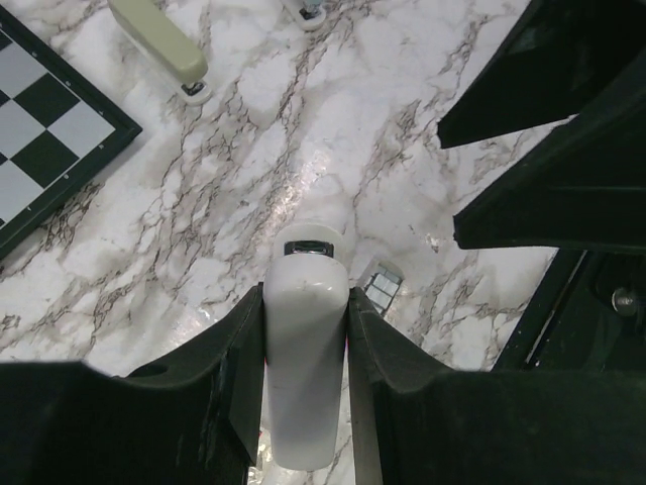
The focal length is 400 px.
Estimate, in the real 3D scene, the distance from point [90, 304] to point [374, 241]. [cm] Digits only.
24.5
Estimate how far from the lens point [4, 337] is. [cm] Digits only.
29.8
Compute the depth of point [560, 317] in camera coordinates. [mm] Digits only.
391
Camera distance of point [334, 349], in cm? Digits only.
8.7
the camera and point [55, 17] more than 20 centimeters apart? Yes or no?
Yes
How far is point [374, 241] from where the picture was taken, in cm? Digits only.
36.7
